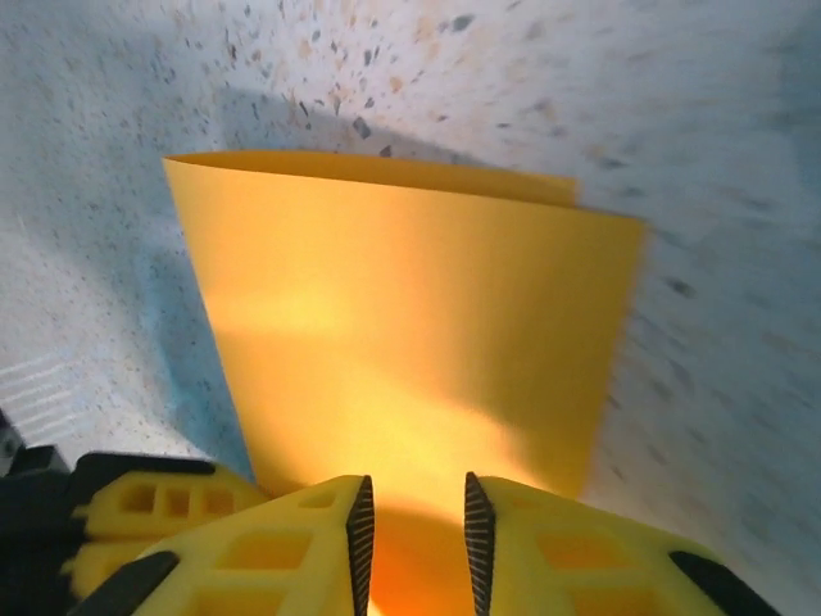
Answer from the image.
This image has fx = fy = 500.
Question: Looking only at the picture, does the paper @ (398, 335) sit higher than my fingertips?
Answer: Yes.

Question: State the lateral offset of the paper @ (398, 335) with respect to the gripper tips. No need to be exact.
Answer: Left: 4 millimeters.

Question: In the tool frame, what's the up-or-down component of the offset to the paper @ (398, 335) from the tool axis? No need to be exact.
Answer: Up: 22 millimeters.

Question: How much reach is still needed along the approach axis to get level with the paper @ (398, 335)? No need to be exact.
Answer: Around 23 millimeters.

